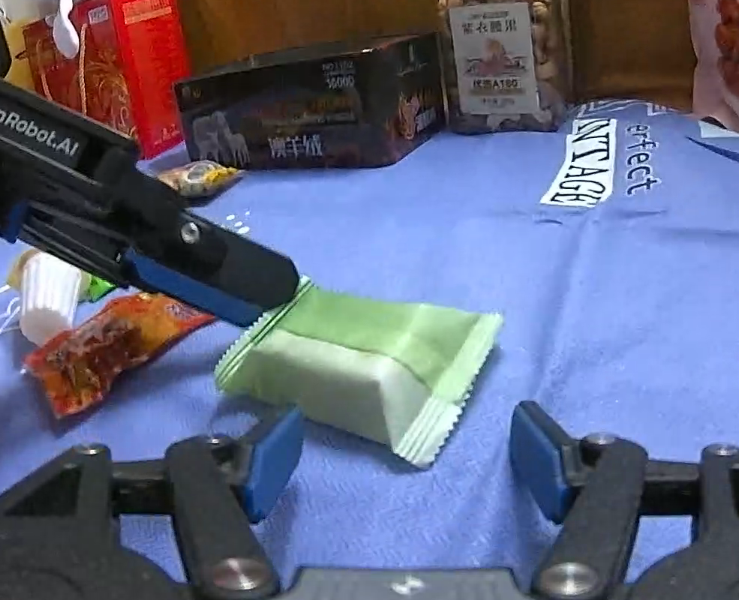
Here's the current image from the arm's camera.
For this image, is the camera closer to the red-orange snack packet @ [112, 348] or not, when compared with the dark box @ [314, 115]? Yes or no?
yes
